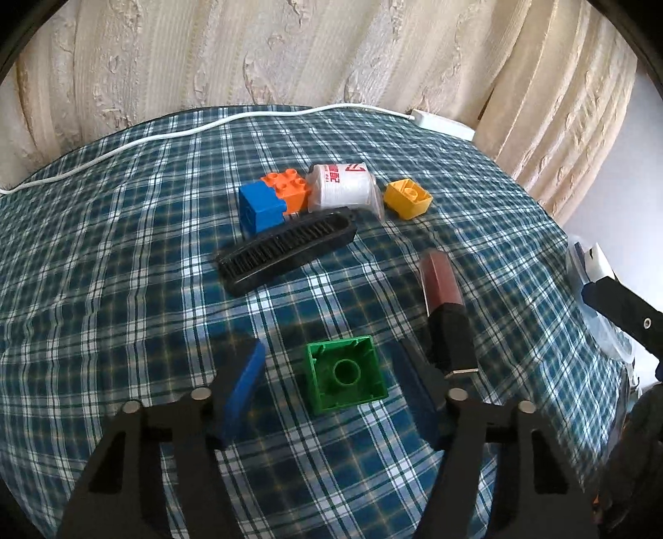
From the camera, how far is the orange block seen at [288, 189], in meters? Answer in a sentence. The camera is separated from the orange block seen at [288, 189] by 0.177 m.
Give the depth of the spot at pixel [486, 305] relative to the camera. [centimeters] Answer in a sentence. The distance from the camera to the spot at pixel [486, 305] is 17.2 cm.
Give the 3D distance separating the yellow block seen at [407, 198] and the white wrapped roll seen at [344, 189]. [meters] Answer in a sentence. Taking depth into account, the yellow block seen at [407, 198] and the white wrapped roll seen at [344, 189] are 0.061 m apart.
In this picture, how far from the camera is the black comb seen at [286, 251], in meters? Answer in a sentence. Measured from the camera, the black comb seen at [286, 251] is 0.148 m away.
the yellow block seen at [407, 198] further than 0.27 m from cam no
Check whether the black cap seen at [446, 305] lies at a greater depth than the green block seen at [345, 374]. yes
